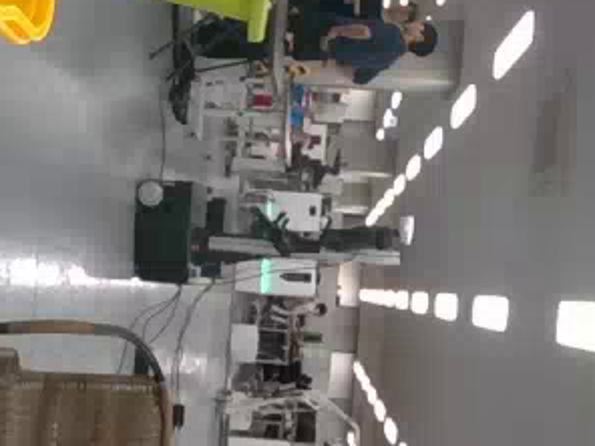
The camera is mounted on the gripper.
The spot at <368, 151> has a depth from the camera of 9.21 m.
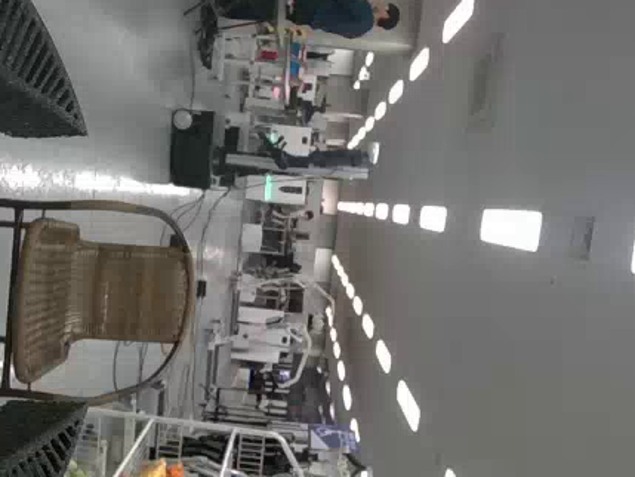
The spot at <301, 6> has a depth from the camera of 5.65 m.
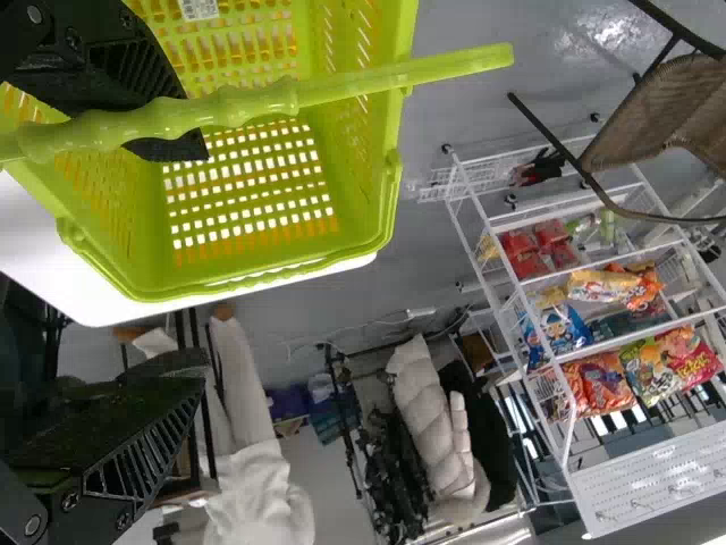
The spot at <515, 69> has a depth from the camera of 1.57 m.
